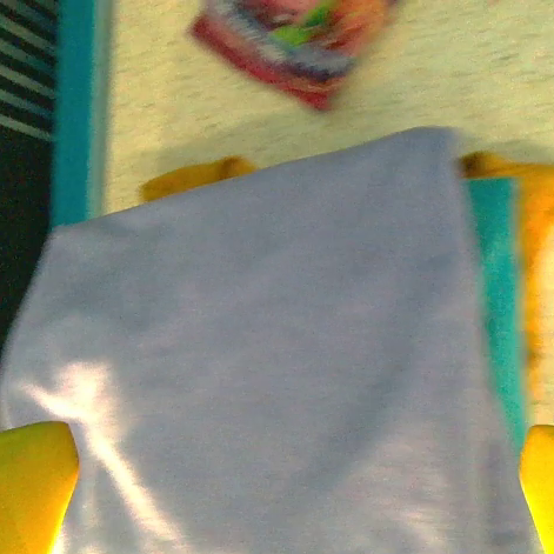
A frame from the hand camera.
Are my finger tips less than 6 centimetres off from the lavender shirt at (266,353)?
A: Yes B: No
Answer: B
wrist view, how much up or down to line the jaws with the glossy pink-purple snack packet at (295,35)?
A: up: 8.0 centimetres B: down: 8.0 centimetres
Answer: A
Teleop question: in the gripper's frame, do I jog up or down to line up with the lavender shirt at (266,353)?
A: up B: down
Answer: B
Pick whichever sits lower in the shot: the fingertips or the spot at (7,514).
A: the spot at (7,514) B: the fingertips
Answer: A
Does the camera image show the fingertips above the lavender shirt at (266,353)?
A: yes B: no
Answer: B
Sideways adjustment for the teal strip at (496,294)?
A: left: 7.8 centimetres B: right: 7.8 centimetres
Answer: B
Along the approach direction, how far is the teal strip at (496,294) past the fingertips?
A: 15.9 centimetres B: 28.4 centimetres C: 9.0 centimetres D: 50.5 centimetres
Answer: C
